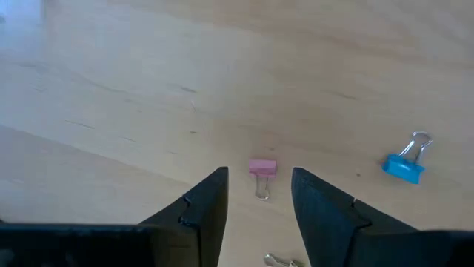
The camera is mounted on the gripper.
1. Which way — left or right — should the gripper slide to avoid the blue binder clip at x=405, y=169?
Left
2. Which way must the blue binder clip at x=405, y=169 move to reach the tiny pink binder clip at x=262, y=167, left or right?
Left
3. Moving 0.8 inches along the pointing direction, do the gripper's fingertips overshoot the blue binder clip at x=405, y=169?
Yes
